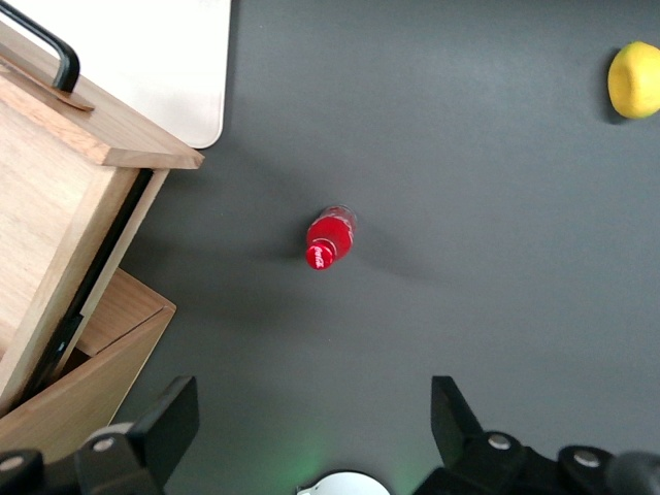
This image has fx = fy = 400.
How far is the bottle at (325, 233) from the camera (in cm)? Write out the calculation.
Physical size ≈ 5.3 cm
Edge pixels: (313, 221), (346, 254)
Apparent size = √((346 − 313)² + (254 − 221)²) = 47 px
Distance from the camera = focal length × physical size / apparent size = 400 × 5.3 / 47 = 45.1 cm
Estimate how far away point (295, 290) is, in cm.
60.4
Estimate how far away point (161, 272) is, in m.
0.618
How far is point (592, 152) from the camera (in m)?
0.517
